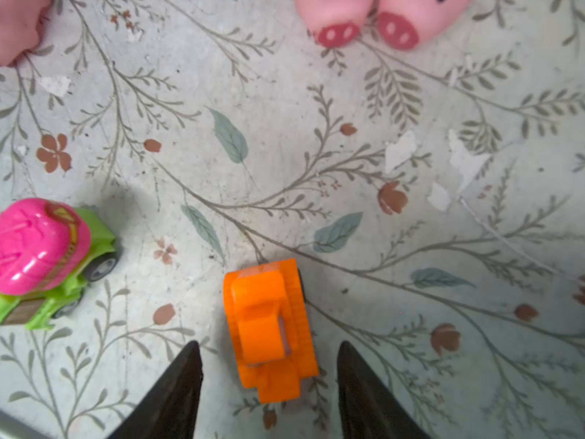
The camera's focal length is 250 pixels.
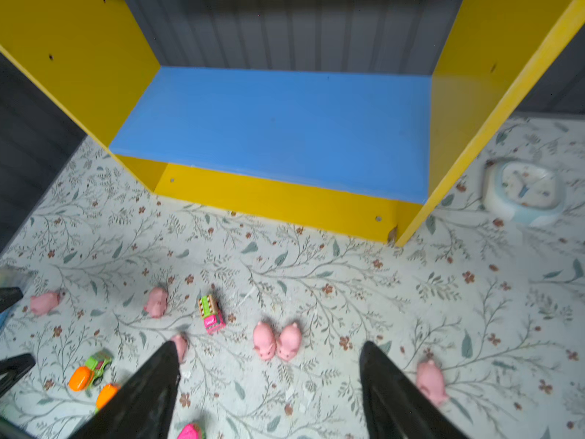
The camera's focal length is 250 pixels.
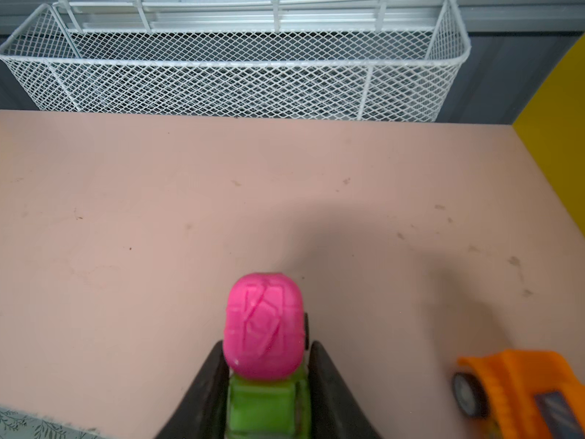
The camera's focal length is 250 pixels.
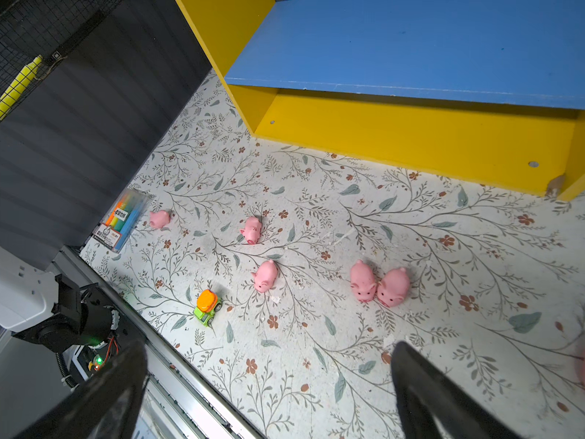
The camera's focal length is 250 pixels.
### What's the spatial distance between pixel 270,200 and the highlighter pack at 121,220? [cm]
36.6

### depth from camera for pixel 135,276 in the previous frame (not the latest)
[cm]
12.4

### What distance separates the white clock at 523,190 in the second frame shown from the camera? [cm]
41.6

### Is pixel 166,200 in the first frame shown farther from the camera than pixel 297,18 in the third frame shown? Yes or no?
No

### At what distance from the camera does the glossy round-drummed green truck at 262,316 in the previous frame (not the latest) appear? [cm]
7.3

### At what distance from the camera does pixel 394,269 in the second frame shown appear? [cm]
41.3

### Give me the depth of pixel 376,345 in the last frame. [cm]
32.5

